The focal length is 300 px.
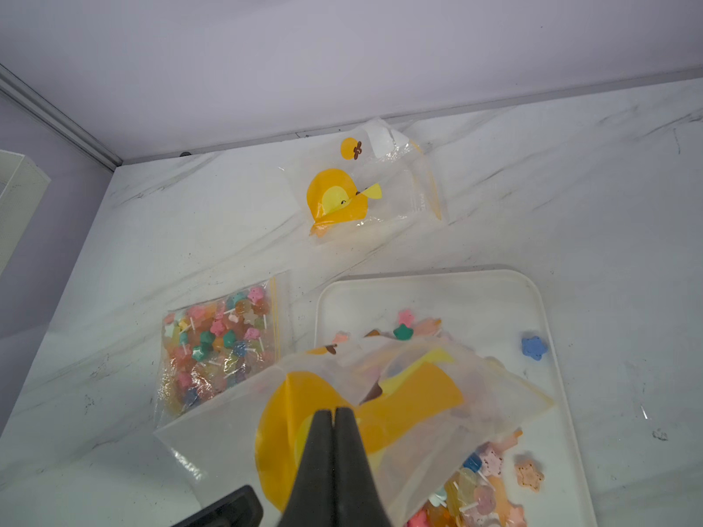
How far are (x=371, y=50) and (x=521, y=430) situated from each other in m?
0.486

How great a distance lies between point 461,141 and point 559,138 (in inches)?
4.91

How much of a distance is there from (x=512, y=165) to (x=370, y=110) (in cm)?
24.8

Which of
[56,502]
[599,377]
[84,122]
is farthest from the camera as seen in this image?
[84,122]

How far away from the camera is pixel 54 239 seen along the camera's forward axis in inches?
22.20

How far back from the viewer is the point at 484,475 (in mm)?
304

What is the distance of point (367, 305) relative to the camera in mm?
403

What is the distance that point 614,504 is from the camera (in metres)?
0.290

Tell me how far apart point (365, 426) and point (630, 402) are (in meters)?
0.331

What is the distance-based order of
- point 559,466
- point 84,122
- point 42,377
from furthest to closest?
point 84,122 > point 42,377 > point 559,466

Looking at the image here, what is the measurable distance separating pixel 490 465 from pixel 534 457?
1.81 inches

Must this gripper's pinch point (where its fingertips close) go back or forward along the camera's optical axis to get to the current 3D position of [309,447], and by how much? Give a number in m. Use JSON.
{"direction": "back", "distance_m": 0.019}

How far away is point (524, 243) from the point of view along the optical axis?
1.280 ft

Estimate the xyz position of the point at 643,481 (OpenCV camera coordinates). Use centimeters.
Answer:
(26.1, 18.3, 29.2)

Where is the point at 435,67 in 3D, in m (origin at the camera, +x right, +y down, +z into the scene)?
(0.124, -0.276, 0.452)

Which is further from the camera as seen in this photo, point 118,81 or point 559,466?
point 118,81

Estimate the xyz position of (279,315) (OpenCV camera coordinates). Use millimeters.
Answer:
(-107, 71, 429)

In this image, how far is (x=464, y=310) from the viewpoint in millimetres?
374

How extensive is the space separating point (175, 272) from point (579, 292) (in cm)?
59.0

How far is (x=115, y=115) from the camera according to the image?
562mm

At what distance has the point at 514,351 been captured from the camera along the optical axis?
13.64 inches

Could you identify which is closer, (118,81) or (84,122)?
(118,81)

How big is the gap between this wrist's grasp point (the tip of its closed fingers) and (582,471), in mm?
321

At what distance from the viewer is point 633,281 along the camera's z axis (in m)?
0.351

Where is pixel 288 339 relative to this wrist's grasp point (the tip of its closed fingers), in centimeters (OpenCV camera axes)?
(-8.4, 5.1, 31.6)

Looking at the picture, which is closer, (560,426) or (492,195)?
(560,426)

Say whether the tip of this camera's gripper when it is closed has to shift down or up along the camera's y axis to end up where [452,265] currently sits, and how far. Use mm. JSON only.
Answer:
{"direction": "up", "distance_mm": 47}
